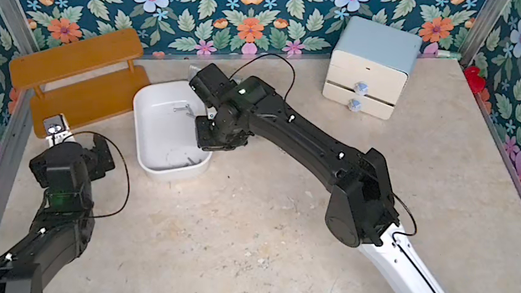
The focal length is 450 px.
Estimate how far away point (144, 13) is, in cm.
115.3
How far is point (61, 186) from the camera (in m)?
0.69
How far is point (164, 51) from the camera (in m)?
1.25
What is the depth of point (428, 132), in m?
1.08
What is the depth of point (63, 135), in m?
0.78
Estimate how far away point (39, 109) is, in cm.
112.3
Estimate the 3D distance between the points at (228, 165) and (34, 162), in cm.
40.5
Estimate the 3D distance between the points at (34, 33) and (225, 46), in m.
0.51
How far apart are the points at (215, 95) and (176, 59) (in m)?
0.48
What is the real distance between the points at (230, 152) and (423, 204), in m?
0.43
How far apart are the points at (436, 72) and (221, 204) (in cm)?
68.8
